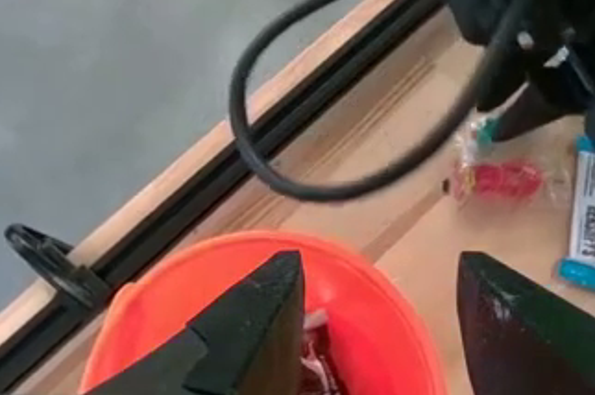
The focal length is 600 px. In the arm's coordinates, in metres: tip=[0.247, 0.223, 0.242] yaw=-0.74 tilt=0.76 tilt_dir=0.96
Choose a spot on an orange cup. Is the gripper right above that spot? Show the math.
Orange cup: pixel (394, 359)
Going straight down, the gripper lands at: (402, 363)
Error right in the image ≈ -0.003 m
Error up in the image ≈ 0.002 m
Image right, in the arm's axes = (cos(yaw), sin(yaw)) = (cos(-0.74), sin(-0.74)) = (0.738, -0.674)
Image up, in the arm's axes = (-sin(yaw), cos(yaw)) = (0.674, 0.738)
Move = error right × image right + error up × image up = -0.003 × (0.738, -0.674) + 0.002 × (0.674, 0.738) = (-0.001, 0.003) m
New position = tip + move = (0.247, 0.223) + (-0.001, 0.003) = (0.246, 0.226) m
Length of the move = √((-0.001)² + 0.003²) = 0.003 m
Lined up (within 0.02 m)? 0.003 < 0.02, so yes
